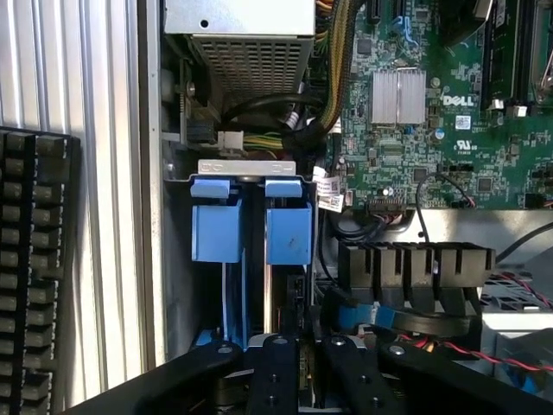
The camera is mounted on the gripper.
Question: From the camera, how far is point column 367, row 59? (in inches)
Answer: The camera sees point column 367, row 59 at a depth of 11.2 in.

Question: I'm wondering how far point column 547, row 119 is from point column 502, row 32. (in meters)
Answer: A straight line from point column 502, row 32 to point column 547, row 119 would be 0.088 m long.

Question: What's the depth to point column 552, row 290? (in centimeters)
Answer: The depth of point column 552, row 290 is 25.0 cm.

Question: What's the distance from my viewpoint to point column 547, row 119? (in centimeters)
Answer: The distance between the lens and point column 547, row 119 is 29.3 cm.

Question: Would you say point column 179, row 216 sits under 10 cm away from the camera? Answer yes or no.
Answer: no

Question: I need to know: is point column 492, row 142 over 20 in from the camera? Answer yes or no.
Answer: no

